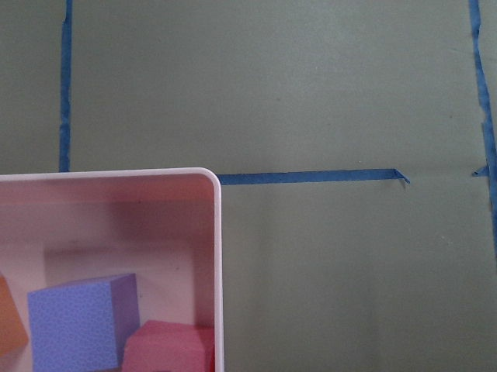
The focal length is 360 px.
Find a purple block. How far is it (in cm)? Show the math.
Pixel: (83, 321)
Endpoints: (31, 329), (138, 319)
Size in pixels = sqrt((138 - 31)^2 + (329 - 319)^2) = 107 px
True size: about 8.0 cm
Depth = focal length * true size / size in pixels = 360 * 8.0 / 107 = 26.9 cm
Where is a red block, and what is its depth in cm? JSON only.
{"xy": [161, 346], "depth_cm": 26.1}
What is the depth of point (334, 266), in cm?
32.4
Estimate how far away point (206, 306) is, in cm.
32.0
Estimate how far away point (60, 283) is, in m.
0.32
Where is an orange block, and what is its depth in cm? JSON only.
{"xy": [12, 332], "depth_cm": 30.6}
